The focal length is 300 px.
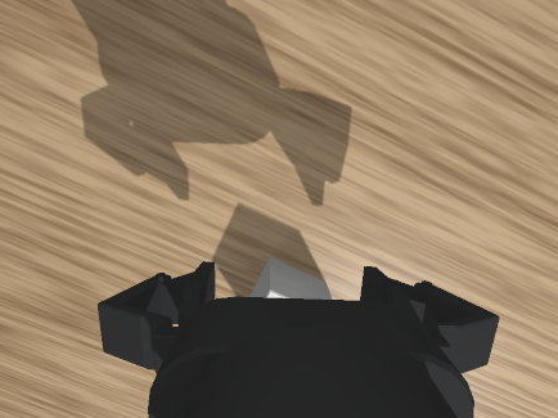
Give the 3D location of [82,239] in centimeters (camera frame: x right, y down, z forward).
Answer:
(-13.8, 2.2, 20.0)

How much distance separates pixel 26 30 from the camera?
0.165m

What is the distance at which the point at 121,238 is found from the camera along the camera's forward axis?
20.1 centimetres

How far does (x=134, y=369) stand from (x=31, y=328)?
0.084m

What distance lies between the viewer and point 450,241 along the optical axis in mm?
209

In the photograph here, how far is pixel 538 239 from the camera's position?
0.691ft

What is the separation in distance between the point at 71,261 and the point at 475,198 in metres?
0.280

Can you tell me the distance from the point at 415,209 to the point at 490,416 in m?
0.190

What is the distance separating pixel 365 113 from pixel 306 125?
0.037 meters

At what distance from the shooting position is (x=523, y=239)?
0.210m

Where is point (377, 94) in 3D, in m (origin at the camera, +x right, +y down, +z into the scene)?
(0.059, -0.069, 0.182)

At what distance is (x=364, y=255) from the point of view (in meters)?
0.210

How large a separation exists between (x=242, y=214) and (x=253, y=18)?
0.118m

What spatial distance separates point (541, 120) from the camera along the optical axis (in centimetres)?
19.0

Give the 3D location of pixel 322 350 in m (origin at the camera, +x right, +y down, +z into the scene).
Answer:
(0.009, 0.029, 0.062)

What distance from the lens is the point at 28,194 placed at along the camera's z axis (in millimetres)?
191

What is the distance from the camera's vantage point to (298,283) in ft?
0.624
